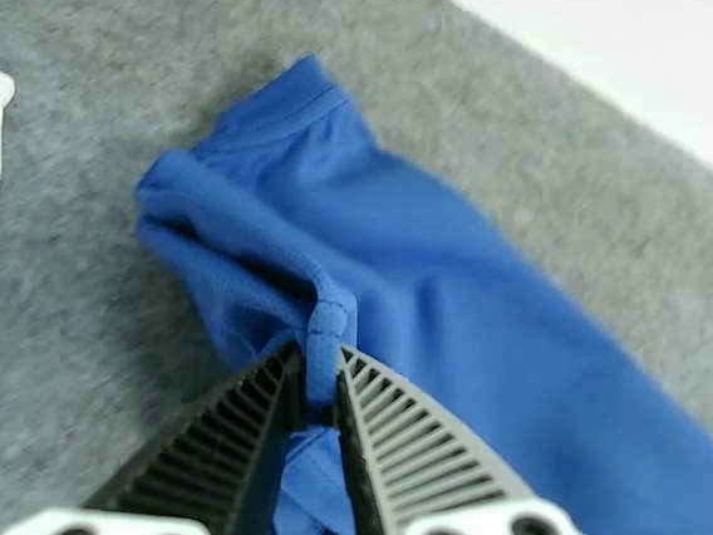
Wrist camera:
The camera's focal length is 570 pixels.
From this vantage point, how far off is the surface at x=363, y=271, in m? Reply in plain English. Around 0.213 m.
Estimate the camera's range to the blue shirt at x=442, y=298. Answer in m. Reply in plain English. Somewhere near 0.228 m.
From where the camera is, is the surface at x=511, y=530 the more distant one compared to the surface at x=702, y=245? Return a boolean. False
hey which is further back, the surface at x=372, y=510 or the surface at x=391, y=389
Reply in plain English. The surface at x=391, y=389, by depth.
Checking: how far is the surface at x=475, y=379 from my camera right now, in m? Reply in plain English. I'd say 0.225 m.
